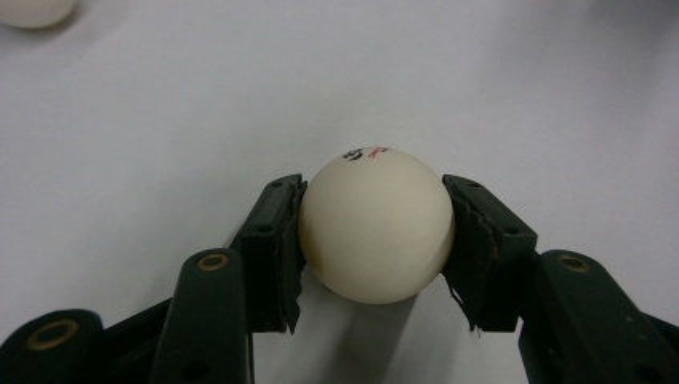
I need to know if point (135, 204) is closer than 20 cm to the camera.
Yes.

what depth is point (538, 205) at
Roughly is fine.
Point (538, 205) sits about 13 cm away.

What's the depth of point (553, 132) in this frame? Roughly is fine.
Point (553, 132) sits about 14 cm away.

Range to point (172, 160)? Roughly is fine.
Roughly 12 cm from the viewpoint.

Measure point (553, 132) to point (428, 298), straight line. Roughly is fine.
Looks like 9 cm.

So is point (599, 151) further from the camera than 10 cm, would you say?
Yes.

